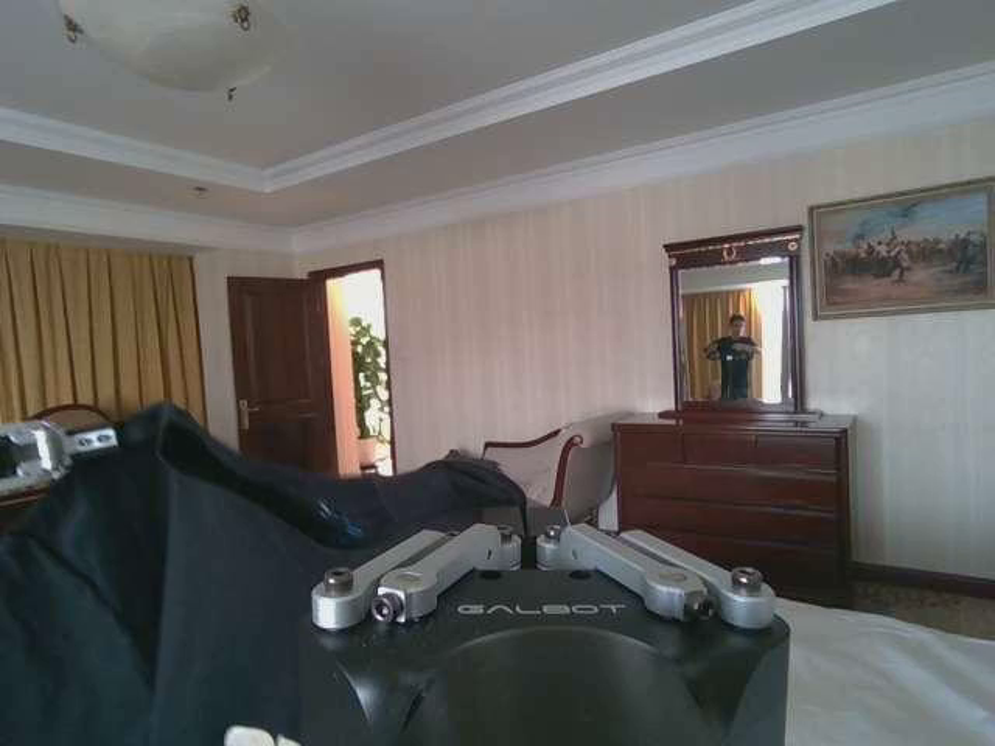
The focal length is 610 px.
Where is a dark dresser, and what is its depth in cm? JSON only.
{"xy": [737, 499], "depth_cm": 300.7}
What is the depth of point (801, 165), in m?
3.14
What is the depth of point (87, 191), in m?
3.82
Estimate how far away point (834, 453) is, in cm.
276.3
